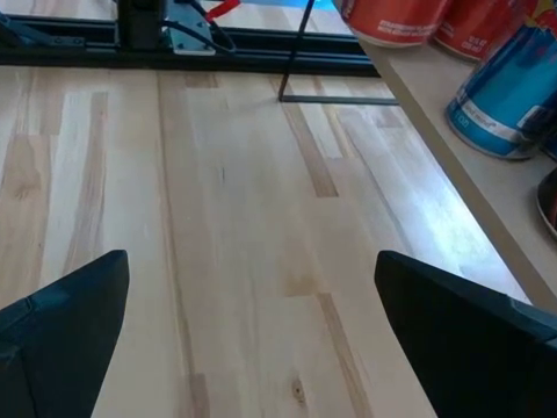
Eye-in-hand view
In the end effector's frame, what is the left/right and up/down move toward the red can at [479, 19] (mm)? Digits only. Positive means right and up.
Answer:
[155, 83]
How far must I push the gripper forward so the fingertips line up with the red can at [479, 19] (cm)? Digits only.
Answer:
17.4
